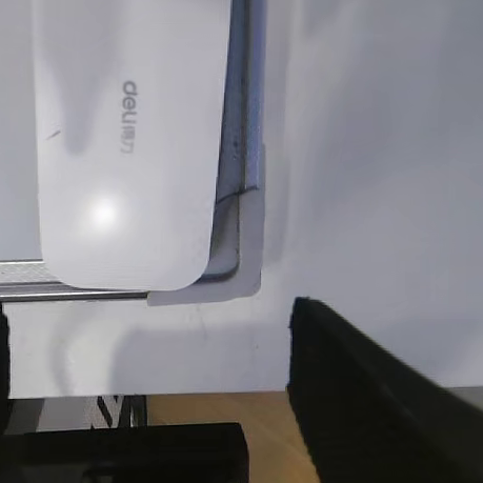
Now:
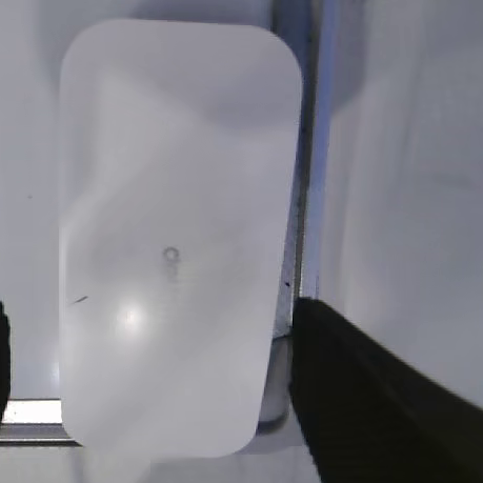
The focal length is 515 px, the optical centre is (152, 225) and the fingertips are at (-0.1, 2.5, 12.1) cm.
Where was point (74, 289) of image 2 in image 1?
[49, 124]
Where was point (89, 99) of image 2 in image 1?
out of view
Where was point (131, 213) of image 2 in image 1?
[93, 50]
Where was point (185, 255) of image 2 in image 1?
[141, 90]
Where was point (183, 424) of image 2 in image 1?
[146, 255]
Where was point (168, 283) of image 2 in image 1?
[127, 117]
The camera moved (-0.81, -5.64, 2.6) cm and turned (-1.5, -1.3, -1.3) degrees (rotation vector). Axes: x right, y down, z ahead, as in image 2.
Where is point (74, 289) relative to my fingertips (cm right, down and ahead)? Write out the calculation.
In image 1: (49, 124)
Lens distortion: small
Without the rotation = (49, 124) rotated by (1.5, 1.3, 1.3) degrees = (63, 108)
Shift in y = 108 - 289 = -181 px
Pixels from centre = 108 - 225 = -117 px
Depth = (focal length * move down - pixels from centre * move ahead) / shift = (515 * (-5.64) - (-117) * 2.6) / (-181) = (-2904.6 - (-304.2)) / (-181) = -2600.4 / (-181) = 14.4 cm
Right of the camera = (x - centre x) * depth / focal length = (74 - 152) * 14.4 / 515 = -2.2 cm
Down from the camera = (y - centre y) * depth / focal length = (289 - 225) * 14.4 / 515 = 1.8 cm
Offset = (right, down, depth) - fingertips = (-2.2, 1.8, 14.4) - (-0.1, 2.5, 12.1) = (-2.1, -0.7, 2.3) cm
Between the fingers? no
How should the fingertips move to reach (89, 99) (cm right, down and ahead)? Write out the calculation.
In image 1: out of view, so can't triangulate
Depth ≈ 13.3 cm
Right of the camera = (x - centre x) * depth / focal length = (89 - 152) * 13.3 / 515 = -1.6 cm
Down from the camera = (y - centre y) * depth / focal length = (99 - 225) * 13.3 / 515 = -3.3 cm
Offset = (right, down, depth) - fingertips = (-1.6, -3.3, 13.3) - (-0.1, 2.5, 12.1) = (-1.5, -5.8, 1.2) cm
Between the fingers? no
